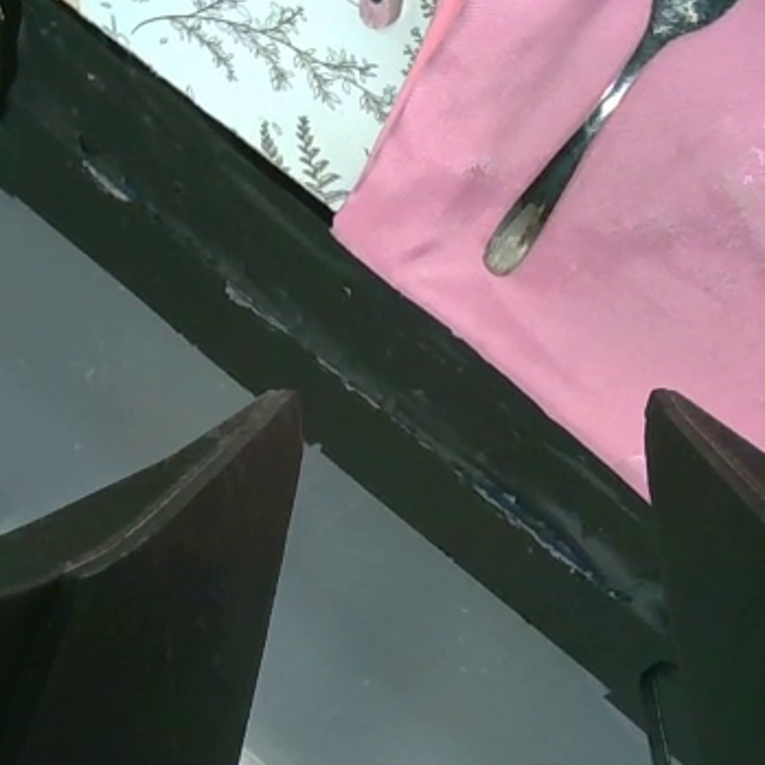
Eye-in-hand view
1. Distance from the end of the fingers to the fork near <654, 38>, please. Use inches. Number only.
5.4
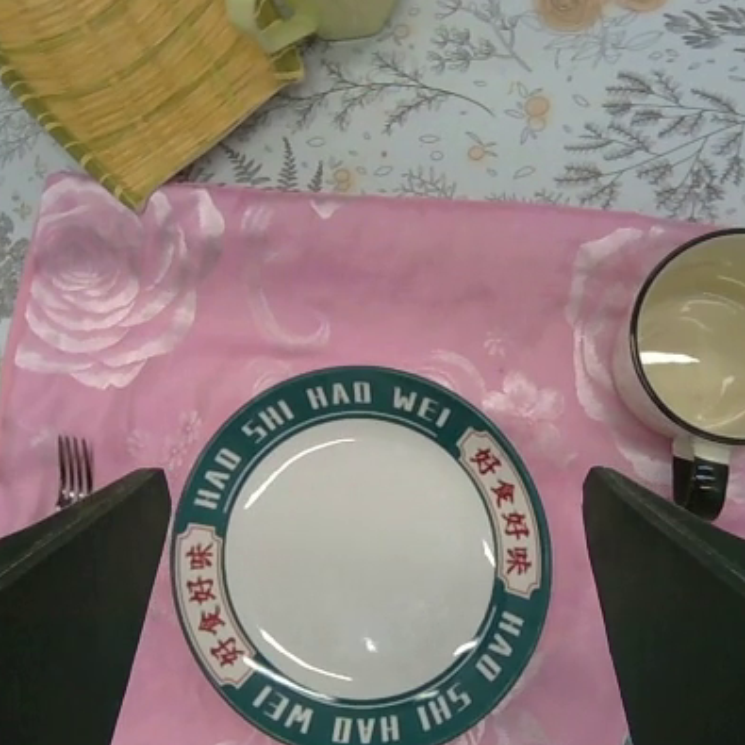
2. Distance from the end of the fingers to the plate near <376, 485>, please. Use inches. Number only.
9.8
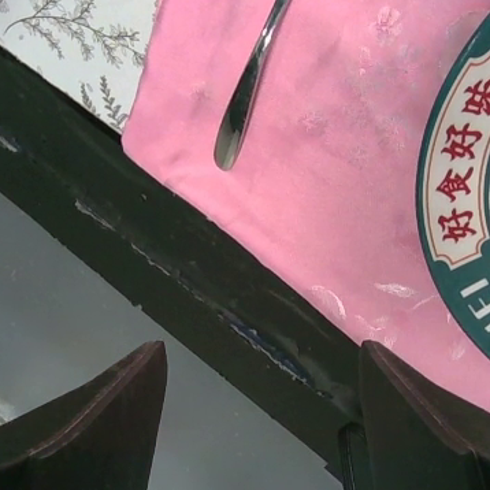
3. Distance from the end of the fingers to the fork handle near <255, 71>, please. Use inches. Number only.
6.0
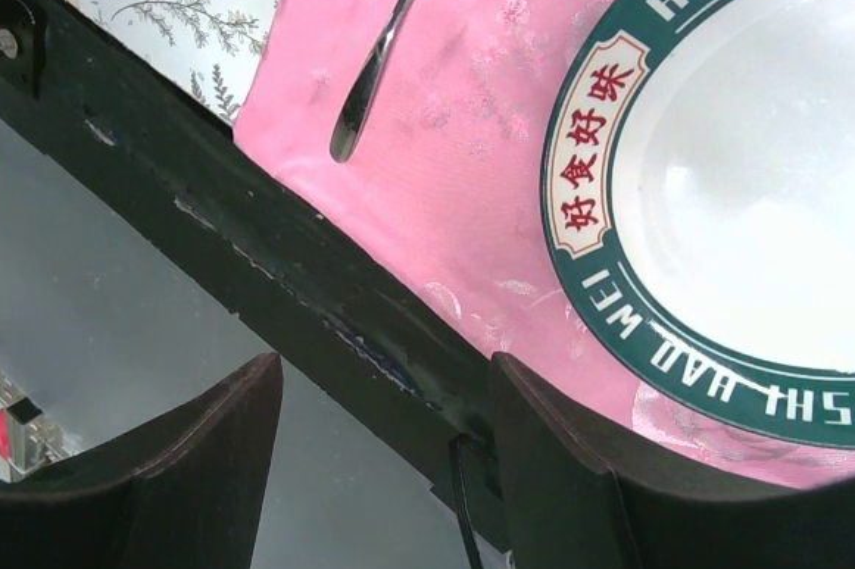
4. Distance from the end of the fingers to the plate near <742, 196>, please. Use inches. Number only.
6.3
